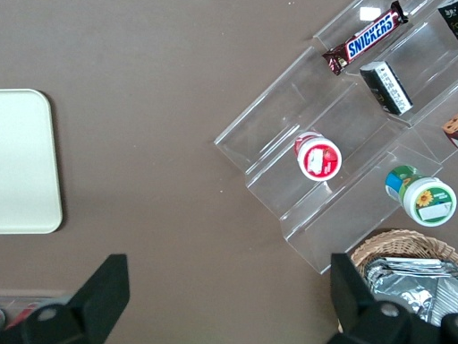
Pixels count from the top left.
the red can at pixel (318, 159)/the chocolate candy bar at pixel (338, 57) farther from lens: the chocolate candy bar
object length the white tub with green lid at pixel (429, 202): 82 mm
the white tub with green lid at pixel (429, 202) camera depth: 375 mm
